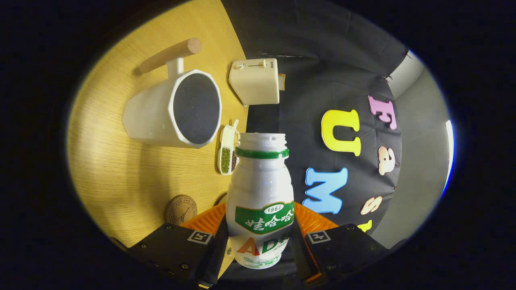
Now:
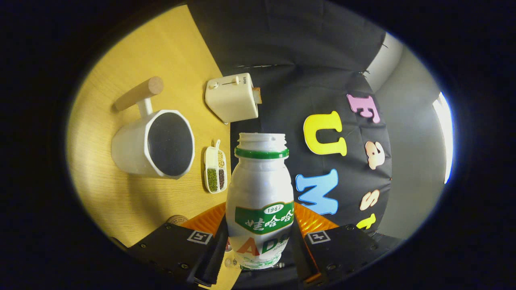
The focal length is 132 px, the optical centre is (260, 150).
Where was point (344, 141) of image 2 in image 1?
[359, 141]
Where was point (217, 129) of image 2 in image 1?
[236, 110]
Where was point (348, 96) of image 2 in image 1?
[369, 97]
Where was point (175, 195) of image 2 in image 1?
[185, 171]
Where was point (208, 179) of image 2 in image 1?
[221, 158]
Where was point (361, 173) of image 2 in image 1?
[369, 177]
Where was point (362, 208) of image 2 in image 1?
[362, 212]
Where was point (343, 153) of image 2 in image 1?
[357, 153]
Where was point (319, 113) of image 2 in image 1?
[339, 110]
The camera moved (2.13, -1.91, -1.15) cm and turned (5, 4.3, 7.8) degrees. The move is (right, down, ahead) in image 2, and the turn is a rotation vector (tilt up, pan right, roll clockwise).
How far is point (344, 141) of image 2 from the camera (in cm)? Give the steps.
Match in image 1: (359, 141)
Lens distortion: too large to triangulate
Depth ≈ 68.6 cm
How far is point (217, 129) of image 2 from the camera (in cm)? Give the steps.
Match in image 1: (236, 110)
Lens distortion: too large to triangulate
Depth ≈ 47.3 cm
